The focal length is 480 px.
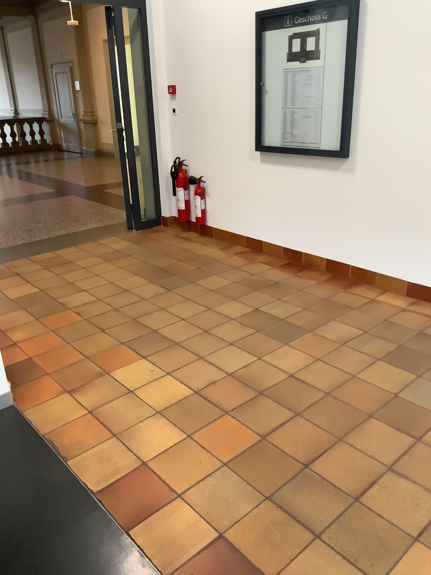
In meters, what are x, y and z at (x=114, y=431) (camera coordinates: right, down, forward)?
(-0.48, 0.72, 2.29)

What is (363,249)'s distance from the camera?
3.90m

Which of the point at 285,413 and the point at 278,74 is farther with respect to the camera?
the point at 278,74

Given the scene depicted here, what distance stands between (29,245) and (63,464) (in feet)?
11.1

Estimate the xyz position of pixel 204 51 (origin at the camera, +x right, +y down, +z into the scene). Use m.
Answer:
(-0.10, -2.21, 4.60)

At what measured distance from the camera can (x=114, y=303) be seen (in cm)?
366

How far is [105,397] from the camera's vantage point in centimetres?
254

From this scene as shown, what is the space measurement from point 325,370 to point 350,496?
92 centimetres

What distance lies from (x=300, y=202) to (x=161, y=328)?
1811 mm

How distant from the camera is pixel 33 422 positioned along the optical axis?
7.72 ft

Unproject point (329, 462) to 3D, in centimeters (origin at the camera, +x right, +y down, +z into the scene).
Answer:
(50, 78, 206)

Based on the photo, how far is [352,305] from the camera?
3.55 meters

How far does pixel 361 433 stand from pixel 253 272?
7.16 ft

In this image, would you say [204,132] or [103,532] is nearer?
[103,532]

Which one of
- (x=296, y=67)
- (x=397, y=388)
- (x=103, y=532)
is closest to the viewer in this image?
(x=103, y=532)

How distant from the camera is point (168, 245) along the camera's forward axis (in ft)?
16.3

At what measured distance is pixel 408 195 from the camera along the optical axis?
3.47m

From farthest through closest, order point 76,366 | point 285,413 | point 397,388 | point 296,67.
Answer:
point 296,67 > point 76,366 > point 397,388 > point 285,413

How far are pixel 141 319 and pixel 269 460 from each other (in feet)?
5.26

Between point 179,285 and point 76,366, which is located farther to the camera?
point 179,285

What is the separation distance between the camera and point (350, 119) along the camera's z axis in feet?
12.0

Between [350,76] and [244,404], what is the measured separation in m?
2.56

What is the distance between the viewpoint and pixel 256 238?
4836 millimetres
